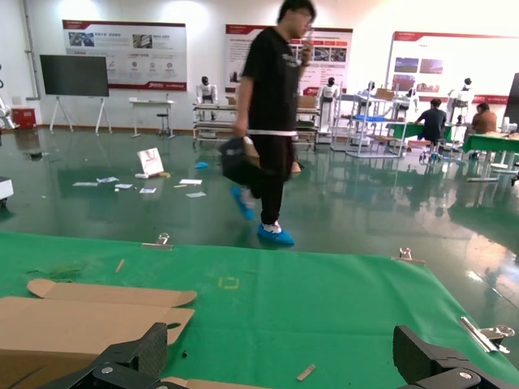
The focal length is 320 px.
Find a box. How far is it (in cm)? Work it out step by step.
Position in the image: (24, 117)
Edge pixels: (23, 109), (23, 129)
Size in pixels = 129 - 109 = 20 px
Actual size ~ 41.6 cm
Distance from the camera = focal length * actual size / size in pixels = 320 * 41.6 / 20 = 665.6 cm
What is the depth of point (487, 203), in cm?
416.1
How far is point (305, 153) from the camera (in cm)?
619.0
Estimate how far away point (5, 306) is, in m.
0.498
